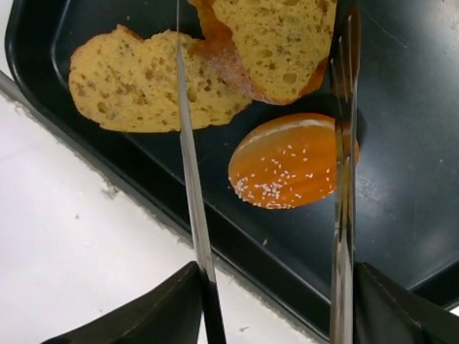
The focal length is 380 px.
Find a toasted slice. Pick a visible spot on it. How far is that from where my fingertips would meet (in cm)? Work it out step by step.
Where the fingertips would meet: at (278, 269), depth: about 14.9 cm
Toasted slice: at (123, 75), depth: about 21.9 cm
Ahead = object depth - fingertip depth = 21.9 - 14.9 = 7.0 cm
Right of the fingertips: about -9.0 cm
Down from the fingertips: about -10.1 cm
Straight-line distance = sqrt(ahead^2 + right^2 + down^2) = sqrt(7.0^2 + (-9.0)^2 + (-10.1)^2) = 15.2 cm
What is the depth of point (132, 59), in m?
0.213
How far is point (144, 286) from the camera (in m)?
0.355
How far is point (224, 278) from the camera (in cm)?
32.5
